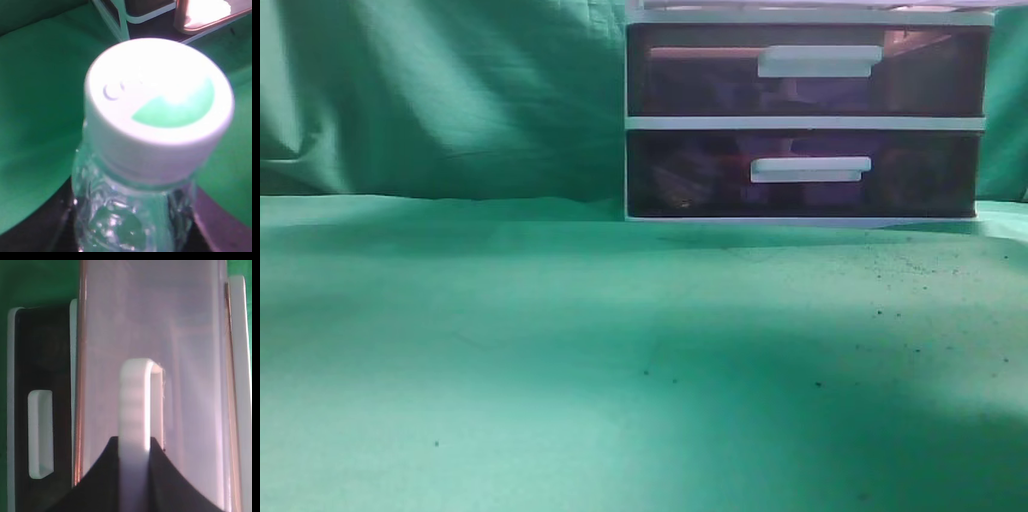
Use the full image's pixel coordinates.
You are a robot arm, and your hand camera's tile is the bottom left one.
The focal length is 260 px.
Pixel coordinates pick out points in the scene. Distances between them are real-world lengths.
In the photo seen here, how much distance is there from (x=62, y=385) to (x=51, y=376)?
17mm

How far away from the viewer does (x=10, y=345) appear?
0.308m

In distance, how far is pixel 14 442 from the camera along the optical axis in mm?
296

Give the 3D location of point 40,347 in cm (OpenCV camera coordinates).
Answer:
(-10.0, -4.4, 30.3)

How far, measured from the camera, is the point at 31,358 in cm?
30.3

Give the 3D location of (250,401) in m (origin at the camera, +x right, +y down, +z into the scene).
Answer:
(0.114, 0.014, 0.235)

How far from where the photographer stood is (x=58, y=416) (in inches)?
11.40

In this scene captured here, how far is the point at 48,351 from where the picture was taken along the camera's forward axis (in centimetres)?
30.0

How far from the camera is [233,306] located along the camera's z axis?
23.8 cm

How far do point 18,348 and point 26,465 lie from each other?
0.437 feet

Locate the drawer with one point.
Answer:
(174, 327)

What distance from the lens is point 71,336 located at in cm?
29.4

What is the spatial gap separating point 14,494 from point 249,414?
25.9cm

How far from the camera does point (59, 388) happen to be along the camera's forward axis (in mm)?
292
